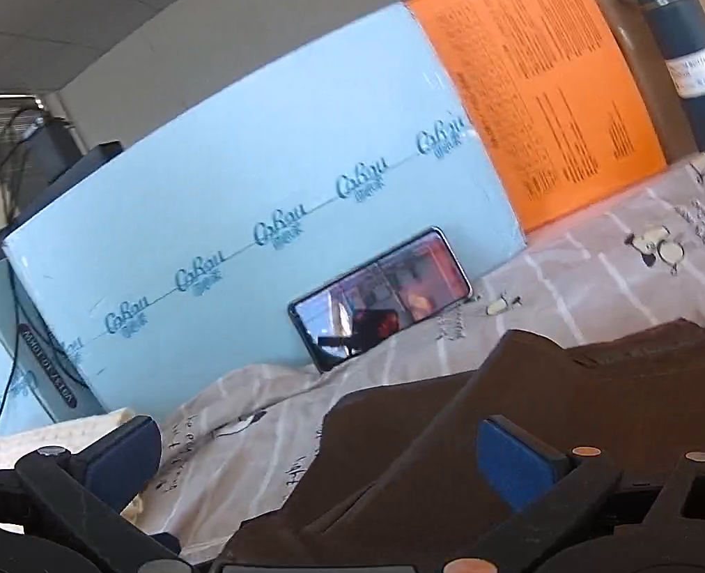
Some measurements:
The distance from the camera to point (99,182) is 439 mm.
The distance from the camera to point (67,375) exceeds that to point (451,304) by 73 mm.
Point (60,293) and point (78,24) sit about 3640 mm from each other.
